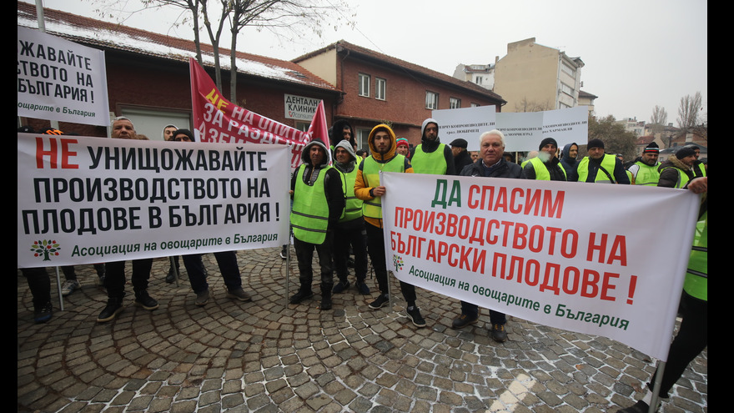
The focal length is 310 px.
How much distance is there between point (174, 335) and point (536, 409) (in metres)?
3.15

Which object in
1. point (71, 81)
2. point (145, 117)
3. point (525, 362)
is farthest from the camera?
point (145, 117)

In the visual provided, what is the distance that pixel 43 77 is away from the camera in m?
3.74

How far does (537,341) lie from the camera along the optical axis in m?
2.99

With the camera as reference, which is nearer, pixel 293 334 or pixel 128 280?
pixel 293 334

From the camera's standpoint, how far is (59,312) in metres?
3.44

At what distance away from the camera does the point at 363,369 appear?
2532 millimetres

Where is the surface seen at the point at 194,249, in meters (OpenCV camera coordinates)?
(-1.78, 0.45, 3.22)

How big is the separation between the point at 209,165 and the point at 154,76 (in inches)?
414

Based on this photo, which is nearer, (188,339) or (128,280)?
(188,339)

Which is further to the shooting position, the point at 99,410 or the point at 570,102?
the point at 570,102

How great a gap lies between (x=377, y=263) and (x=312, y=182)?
1.16m

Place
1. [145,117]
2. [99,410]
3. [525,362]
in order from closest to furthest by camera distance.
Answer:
[99,410] < [525,362] < [145,117]

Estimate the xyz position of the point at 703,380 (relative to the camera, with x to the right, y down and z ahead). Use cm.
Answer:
(260, 134, 246)

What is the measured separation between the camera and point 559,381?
2420 mm

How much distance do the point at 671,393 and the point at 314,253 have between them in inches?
201

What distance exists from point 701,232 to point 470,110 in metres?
6.21

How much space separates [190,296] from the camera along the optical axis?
12.7ft

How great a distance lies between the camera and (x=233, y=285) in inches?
149

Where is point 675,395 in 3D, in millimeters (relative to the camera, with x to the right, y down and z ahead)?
(2223, 1367, 2289)

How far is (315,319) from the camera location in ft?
11.0

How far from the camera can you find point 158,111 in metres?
11.1

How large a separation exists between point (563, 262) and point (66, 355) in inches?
163
